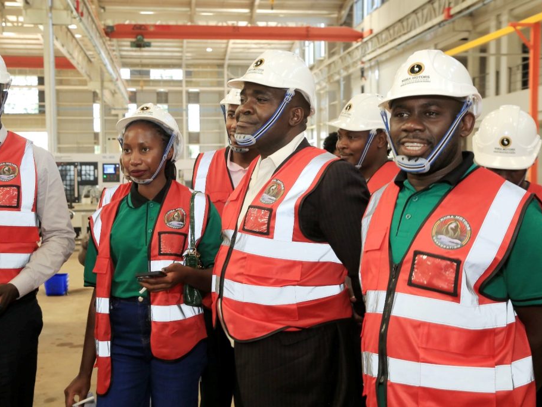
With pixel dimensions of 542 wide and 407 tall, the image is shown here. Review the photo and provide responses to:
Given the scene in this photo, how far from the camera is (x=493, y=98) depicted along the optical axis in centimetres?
1038

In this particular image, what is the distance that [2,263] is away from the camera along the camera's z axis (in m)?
2.31

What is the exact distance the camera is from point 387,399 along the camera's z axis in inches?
61.3

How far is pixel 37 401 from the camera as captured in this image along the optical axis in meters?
4.07

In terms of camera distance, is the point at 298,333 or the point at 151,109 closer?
the point at 298,333

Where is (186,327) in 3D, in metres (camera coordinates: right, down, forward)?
(-0.35, 0.51, 2.20)

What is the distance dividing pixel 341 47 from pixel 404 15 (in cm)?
597

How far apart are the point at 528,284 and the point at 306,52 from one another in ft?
76.7

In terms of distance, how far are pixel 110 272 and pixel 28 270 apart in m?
0.43

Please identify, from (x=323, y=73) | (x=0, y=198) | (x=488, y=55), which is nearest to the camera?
(x=0, y=198)

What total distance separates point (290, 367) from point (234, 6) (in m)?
16.9

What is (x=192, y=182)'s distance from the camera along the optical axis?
3416 millimetres

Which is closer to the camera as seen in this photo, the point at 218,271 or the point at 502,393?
the point at 502,393

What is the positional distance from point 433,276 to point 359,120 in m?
2.13

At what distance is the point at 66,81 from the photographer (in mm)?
25266

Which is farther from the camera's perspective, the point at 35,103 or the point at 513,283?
the point at 35,103

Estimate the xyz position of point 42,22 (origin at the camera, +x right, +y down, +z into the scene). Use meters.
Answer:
(-3.95, -3.12, 9.13)

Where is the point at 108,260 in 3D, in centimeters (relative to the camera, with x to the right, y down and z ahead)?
(-67, 23, 218)

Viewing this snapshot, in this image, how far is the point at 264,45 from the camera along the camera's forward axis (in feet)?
77.4

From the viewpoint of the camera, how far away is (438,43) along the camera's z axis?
1249 cm

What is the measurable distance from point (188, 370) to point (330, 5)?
18056 millimetres

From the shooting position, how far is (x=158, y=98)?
85.7 feet

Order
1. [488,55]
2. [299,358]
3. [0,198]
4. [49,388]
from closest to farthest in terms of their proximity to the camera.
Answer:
[299,358] → [0,198] → [49,388] → [488,55]
